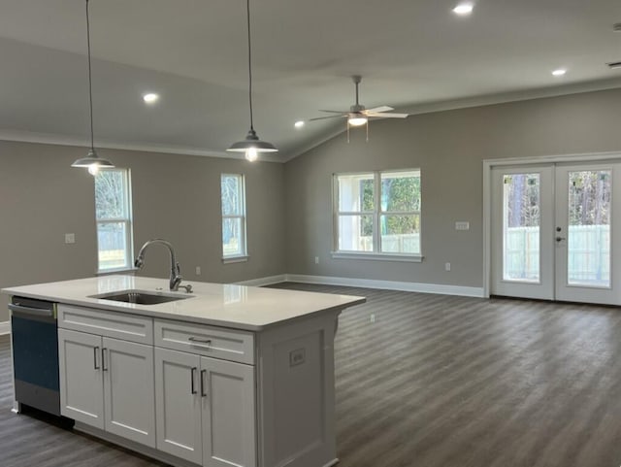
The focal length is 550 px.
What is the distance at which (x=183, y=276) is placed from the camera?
870 centimetres

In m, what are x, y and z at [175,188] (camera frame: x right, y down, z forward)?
(-2.12, -0.70, 8.54)

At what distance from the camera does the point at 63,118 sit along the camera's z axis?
6617 mm

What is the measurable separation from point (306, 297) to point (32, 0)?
283 cm

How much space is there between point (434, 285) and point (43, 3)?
680 centimetres

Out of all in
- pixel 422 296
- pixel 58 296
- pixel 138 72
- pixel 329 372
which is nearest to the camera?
pixel 329 372

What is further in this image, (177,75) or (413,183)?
(413,183)

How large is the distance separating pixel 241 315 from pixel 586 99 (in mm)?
6513

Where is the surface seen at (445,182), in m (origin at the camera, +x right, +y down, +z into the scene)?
(2.14, -0.81, 8.63)

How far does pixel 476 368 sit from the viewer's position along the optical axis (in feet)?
15.7

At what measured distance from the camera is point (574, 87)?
24.2 feet

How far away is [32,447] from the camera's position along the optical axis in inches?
134

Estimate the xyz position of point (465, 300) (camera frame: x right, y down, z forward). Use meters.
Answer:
(2.31, 1.00, 8.14)

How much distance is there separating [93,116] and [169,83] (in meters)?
1.13

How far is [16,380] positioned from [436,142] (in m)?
6.74

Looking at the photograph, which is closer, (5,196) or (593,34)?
(593,34)

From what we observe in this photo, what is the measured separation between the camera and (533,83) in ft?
23.8

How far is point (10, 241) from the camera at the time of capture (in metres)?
6.50

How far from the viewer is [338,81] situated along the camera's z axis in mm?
6742

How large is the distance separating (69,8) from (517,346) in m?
4.97

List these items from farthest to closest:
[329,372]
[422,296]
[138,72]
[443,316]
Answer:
[422,296]
[443,316]
[138,72]
[329,372]

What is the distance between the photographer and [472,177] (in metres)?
8.37
